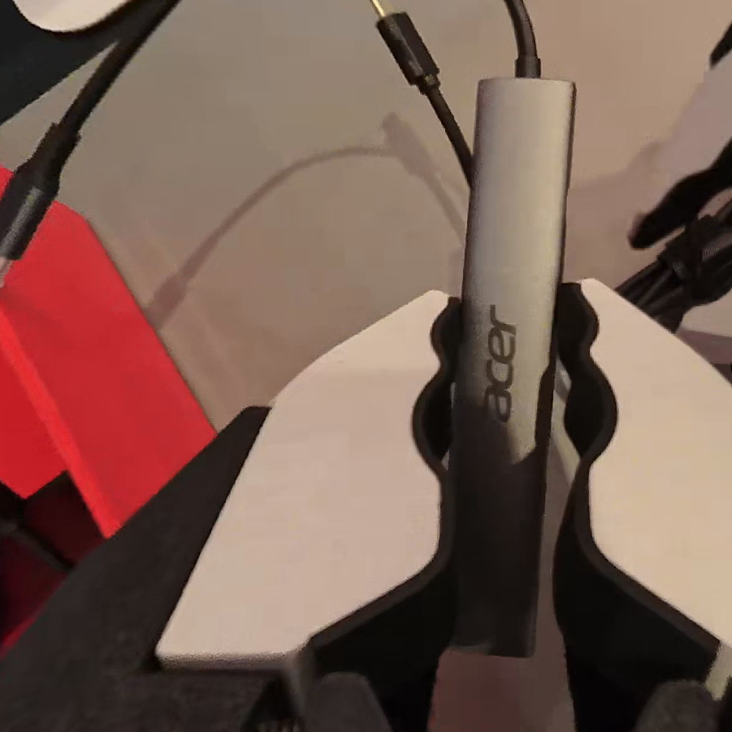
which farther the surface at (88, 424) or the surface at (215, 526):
The surface at (88, 424).
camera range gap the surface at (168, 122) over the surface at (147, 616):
23.9cm.
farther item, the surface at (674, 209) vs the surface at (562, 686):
The surface at (562, 686).
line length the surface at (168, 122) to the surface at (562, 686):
28.1cm.
